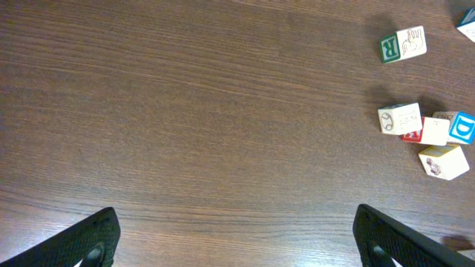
Q: How far sideways must you move the gripper to be aligned with the large pale block at pixel column 399, row 116?
A: right 18.1 cm
Q: Report the distance the large pale block at pixel column 399, row 116 lies ahead of the fingertips along the gripper's heading.
A: 17.9 cm
